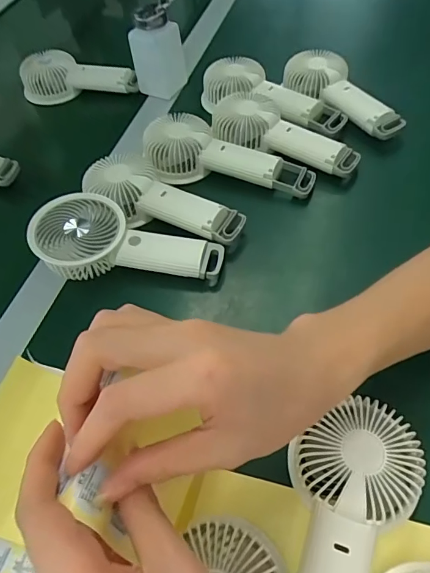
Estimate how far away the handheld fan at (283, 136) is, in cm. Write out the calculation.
Edge pixels: (212, 108), (360, 155)
Actual span ≈ 18.0 cm
Span in the image = sqrt((360 - 212)^2 + (155 - 108)^2) = 155 px
Focal length ≈ 430 px
Depth = focal length * actual span / span in the image = 430 * 18.0 / 155 = 49.9 cm
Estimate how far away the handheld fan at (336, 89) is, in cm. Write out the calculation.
Edge pixels: (289, 58), (405, 124)
Actual span ≈ 16.6 cm
Span in the image = sqrt((405 - 289)^2 + (124 - 58)^2) = 133 px
Depth = focal length * actual span / span in the image = 430 * 16.6 / 133 = 53.7 cm
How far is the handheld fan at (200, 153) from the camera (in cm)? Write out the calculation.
Edge pixels: (143, 153), (315, 173)
Actual span ≈ 19.7 cm
Span in the image = sqrt((315 - 143)^2 + (173 - 153)^2) = 173 px
Depth = focal length * actual span / span in the image = 430 * 19.7 / 173 = 49.0 cm
